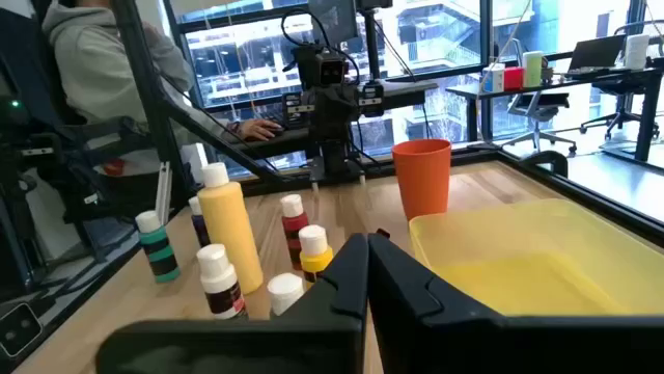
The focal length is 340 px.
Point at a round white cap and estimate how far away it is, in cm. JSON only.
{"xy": [312, 234], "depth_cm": 32.9}
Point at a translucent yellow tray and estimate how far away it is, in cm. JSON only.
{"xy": [531, 255], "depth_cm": 40.4}
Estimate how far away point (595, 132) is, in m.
3.472
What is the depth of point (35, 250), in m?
2.469
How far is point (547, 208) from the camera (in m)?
0.393
